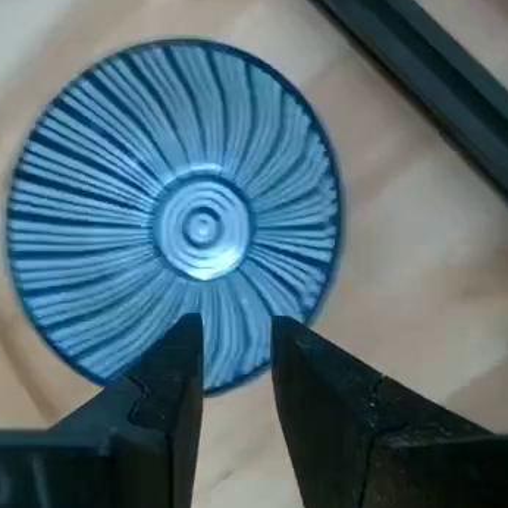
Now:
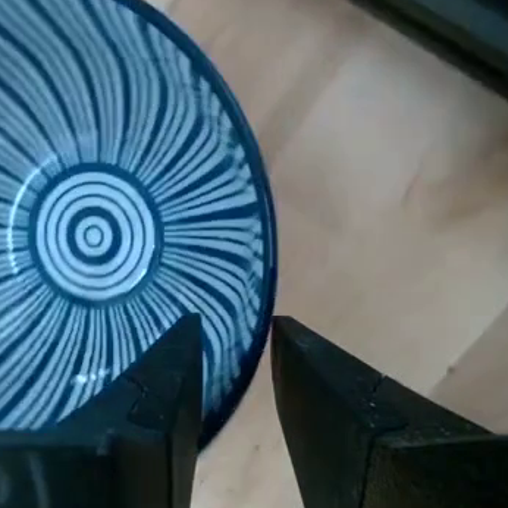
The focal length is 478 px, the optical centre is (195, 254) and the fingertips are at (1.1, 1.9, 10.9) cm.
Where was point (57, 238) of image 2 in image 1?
[172, 221]
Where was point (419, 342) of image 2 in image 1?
[418, 380]
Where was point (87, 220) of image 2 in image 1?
[201, 215]
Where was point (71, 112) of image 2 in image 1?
[209, 138]
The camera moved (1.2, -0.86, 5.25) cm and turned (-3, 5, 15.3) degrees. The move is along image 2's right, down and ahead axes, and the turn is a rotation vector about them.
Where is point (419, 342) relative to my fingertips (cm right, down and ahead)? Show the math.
Same point in image 1: (418, 380)
Lens distortion: small
Corrected for the turn = (418, 380) rotated by (3, -5, -15.3) degrees = (388, 295)
Shift in y = 295 − 342 = -47 px
Pixels from centre = 295 − 254 = 41 px
Depth = (focal length × move down − pixels from centre × move ahead) ÷ shift = (478 × (-0.86) − 41 × 5.25) ÷ (-47) = (-411.08 − 215.25) ÷ (-47) = -626.33 ÷ (-47) = 13.3 cm
Right of the camera = (x − centre x) × depth ÷ focal length = (419 − 195) × 13.3 ÷ 478 = 6.2 cm
Down from the camera = (y − centre y) × depth ÷ focal length = (342 − 254) × 13.3 ÷ 478 = 2.4 cm
From the fingertips = (right, down, depth) − fingertips = (6.2, 2.4, 13.3) − (1.1, 1.9, 10.9) = (5.1, 0.5, 2.4) cm
Between the fingers? no
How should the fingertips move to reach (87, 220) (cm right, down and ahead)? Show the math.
Same point in image 1: (201, 215)
Lens distortion: small
Corrected for the turn = (201, 215) rotated by (3, -5, -15.3) degrees = (146, 195)
Shift in x = 146 − 87 = 59 px
Pixels from centre = 146 − 195 = -49 px
Depth = (focal length × move right − pixels from centre × move ahead) ÷ shift = (478 × 1.2 − (-49) × 5.25) ÷ 59 = (573.6 − (-257.25)) ÷ 59 = 830.85 ÷ 59 = 14.1 cm
Right of the camera = (x − centre x) × depth ÷ focal length = (87 − 195) × 14.1 ÷ 478 = -3.2 cm
Down from the camera = (y − centre y) × depth ÷ focal length = (220 − 254) × 14.1 ÷ 478 = -1.0 cm
From the fingertips = (right, down, depth) − fingertips = (-3.2, -1.0, 14.1) − (1.1, 1.9, 10.9) = (-4.3, -2.9, 3.2) cm
Between the fingers? no
